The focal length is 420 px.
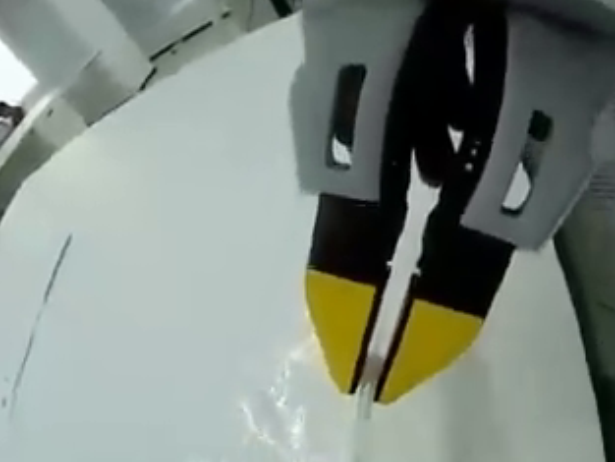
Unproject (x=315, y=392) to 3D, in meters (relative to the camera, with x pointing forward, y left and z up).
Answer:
(0.232, -0.004, -0.095)

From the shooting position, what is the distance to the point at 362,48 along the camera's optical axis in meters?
0.091

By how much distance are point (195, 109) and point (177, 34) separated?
4440mm

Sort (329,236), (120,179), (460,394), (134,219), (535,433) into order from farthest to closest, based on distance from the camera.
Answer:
(120,179)
(134,219)
(460,394)
(535,433)
(329,236)

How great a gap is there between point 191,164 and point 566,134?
0.463 meters

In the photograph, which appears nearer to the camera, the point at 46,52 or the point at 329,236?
the point at 329,236

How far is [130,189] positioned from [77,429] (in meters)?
0.336

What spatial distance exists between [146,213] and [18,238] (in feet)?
1.671

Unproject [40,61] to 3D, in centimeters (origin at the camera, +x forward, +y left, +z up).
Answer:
(378.6, 309.1, 209.0)

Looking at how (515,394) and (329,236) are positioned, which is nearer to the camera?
(329,236)

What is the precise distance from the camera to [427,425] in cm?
19.0

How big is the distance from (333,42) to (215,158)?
1.313ft

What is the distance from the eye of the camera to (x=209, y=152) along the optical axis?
0.491 m

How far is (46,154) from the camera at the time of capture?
2.711 metres

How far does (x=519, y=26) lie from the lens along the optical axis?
0.250 feet

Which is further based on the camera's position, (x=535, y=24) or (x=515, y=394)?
(x=515, y=394)

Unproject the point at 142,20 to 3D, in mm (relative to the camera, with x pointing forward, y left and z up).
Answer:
(4142, 1943, 2524)

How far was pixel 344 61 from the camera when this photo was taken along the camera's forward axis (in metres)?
0.094

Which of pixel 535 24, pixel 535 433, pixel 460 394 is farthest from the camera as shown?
pixel 460 394

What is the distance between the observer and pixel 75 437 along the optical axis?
0.304 meters

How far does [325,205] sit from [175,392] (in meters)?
0.235

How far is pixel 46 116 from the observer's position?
2.677 m

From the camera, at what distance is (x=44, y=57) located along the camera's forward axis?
3.753m
